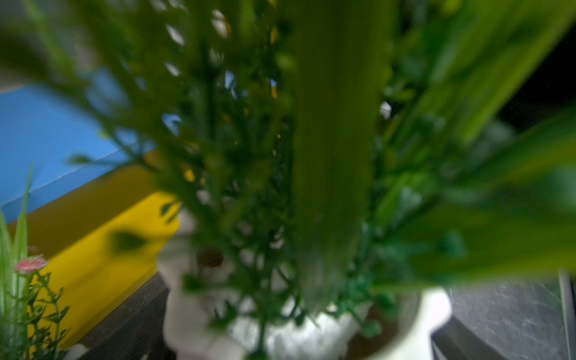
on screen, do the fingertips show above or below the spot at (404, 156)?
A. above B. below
B. below
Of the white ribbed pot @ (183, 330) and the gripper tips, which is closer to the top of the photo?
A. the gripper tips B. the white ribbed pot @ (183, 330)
A. the gripper tips
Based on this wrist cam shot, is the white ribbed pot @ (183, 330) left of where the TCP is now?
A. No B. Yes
B. Yes
